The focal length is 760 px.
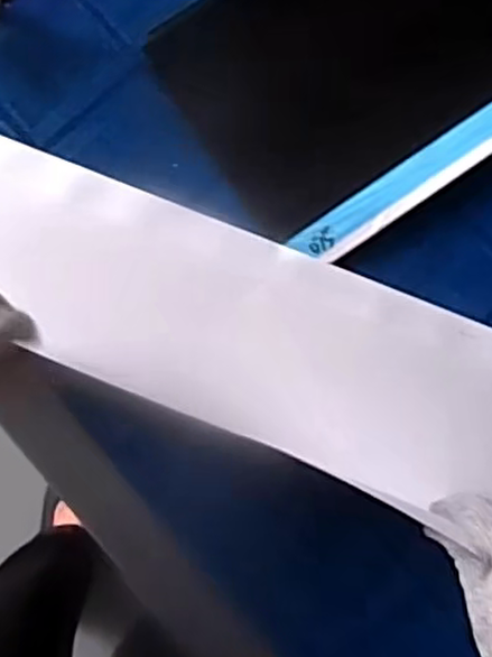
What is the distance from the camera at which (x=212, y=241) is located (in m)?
0.525

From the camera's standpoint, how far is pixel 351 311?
548 millimetres

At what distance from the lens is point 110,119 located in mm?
527

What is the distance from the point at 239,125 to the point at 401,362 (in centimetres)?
20.3

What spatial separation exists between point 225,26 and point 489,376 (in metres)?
0.309

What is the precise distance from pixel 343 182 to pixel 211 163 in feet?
0.312

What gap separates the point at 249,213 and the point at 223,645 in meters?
0.309

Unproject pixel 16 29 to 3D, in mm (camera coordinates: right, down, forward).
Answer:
(-167, -219, 512)

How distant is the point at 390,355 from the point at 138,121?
244 mm

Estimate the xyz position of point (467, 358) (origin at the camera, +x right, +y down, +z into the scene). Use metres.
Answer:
(0.152, 0.016, 0.565)

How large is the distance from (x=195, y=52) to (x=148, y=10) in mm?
52

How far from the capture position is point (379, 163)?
545mm

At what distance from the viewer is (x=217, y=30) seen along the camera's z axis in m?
0.513

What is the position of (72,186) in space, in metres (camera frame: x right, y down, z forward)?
(-0.125, -0.103, 0.524)

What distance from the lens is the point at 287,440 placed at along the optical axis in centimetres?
53.4

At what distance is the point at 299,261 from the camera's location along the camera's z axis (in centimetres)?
53.8

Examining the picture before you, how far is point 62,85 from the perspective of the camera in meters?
0.520

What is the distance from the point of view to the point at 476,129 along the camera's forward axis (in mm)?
548
